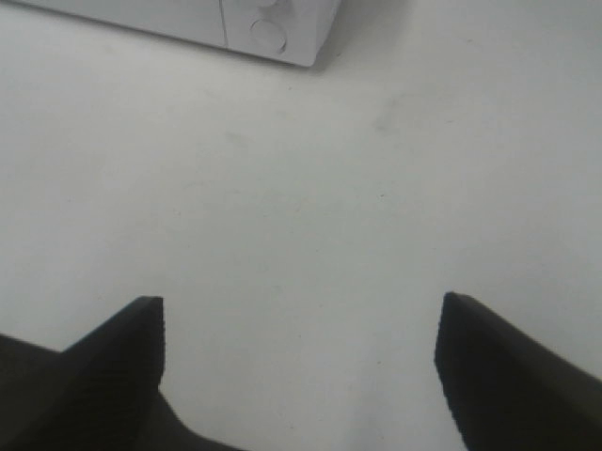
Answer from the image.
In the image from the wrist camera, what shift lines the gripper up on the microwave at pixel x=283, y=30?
0 inches left, 3 inches up
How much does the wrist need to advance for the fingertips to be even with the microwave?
Approximately 15 inches
